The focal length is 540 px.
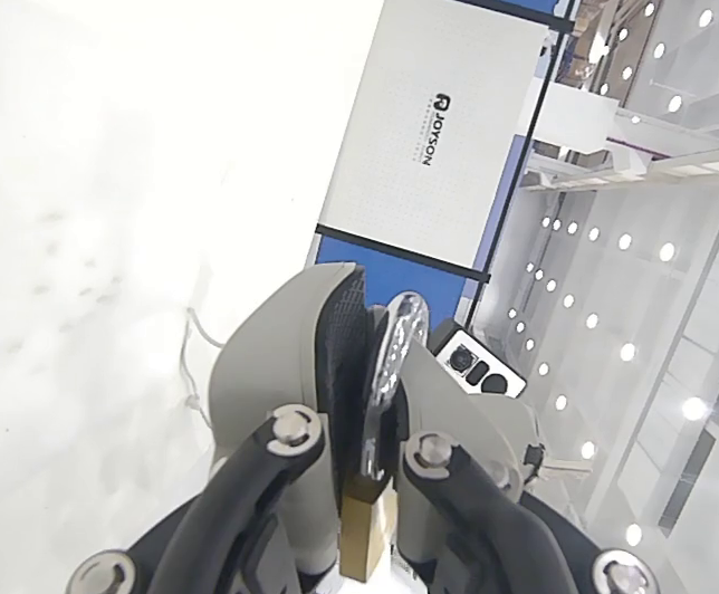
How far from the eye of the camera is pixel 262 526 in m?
0.08

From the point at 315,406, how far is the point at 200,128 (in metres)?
0.25

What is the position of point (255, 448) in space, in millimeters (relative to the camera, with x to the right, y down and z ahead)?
(-18, 26, 90)

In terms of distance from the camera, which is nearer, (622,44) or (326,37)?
(326,37)

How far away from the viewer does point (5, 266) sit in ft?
0.66

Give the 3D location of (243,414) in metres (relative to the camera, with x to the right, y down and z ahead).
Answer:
(-0.023, 0.024, 0.108)

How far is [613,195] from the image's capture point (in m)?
6.36

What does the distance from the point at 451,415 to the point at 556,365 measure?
23.459 ft

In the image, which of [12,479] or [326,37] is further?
[326,37]

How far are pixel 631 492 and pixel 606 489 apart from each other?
308 mm

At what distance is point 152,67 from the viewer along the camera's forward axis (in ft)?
0.81

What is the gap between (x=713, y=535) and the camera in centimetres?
413.9

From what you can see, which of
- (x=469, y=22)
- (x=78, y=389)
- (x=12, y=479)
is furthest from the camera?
(x=469, y=22)

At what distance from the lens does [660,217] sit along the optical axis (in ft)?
18.30

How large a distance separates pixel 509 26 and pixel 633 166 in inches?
137.25

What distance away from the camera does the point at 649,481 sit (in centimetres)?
488.2

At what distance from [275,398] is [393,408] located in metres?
0.03

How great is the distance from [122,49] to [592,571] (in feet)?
0.81

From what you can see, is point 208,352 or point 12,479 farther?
point 208,352

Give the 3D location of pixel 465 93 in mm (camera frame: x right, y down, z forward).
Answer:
(495, -954, 2512)

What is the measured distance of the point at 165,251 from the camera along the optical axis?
0.32m

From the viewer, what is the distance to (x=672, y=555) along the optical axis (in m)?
4.48

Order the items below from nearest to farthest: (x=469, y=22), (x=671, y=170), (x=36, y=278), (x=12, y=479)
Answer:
(x=36, y=278) → (x=12, y=479) → (x=469, y=22) → (x=671, y=170)
